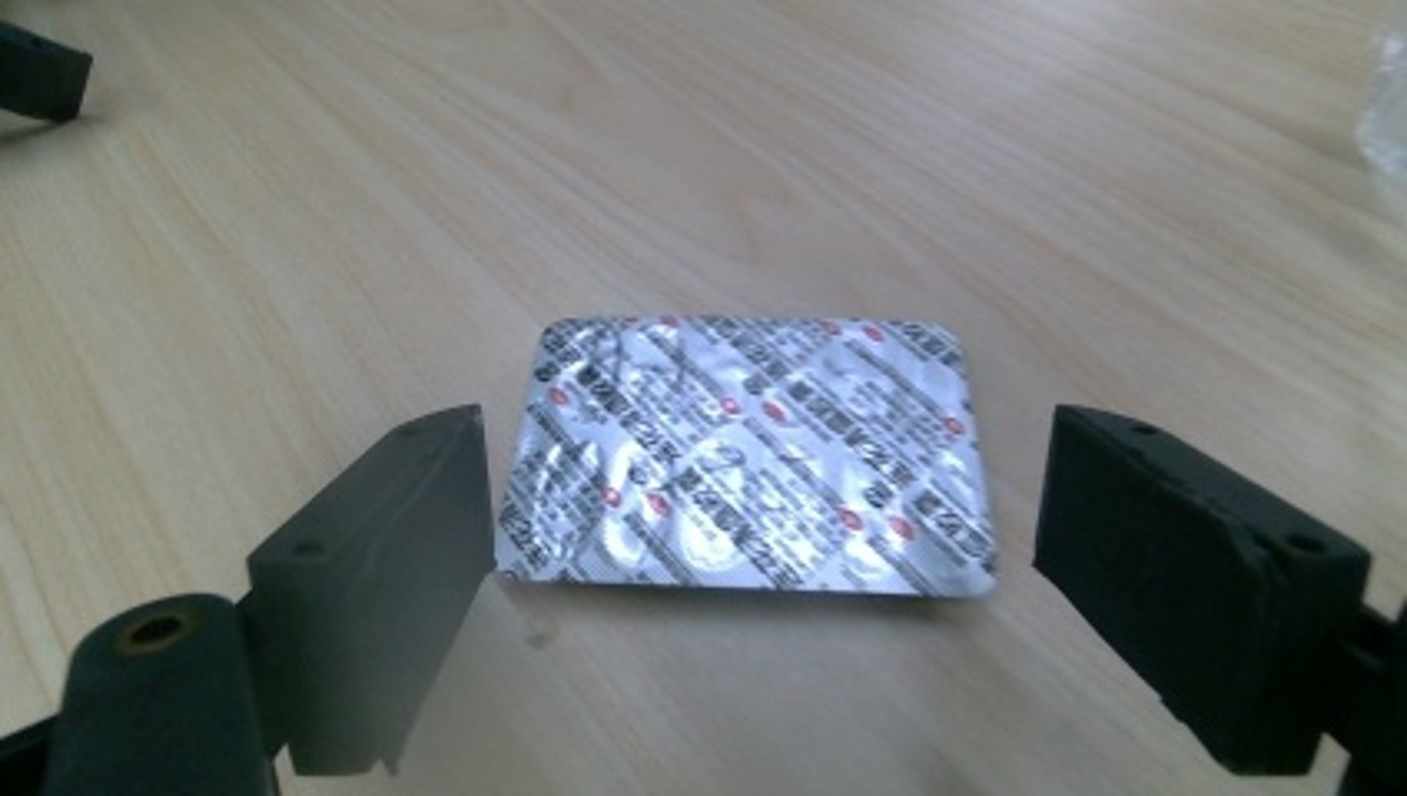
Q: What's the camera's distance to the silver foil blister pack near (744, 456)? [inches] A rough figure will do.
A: About 5 in.
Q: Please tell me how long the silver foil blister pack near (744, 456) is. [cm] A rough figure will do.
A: Roughly 8 cm at its longest.
